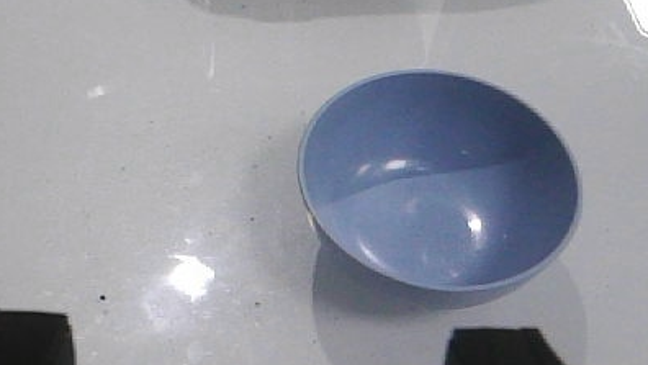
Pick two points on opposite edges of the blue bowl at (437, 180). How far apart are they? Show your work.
True span ~ 13.3 cm
Edges: (301, 144), (576, 218)
Span in the image = sqrt((576 - 301)**2 + (218 - 144)**2) = 285 px
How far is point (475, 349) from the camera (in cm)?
10.4
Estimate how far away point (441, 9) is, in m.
0.54
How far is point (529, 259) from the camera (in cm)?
37.7
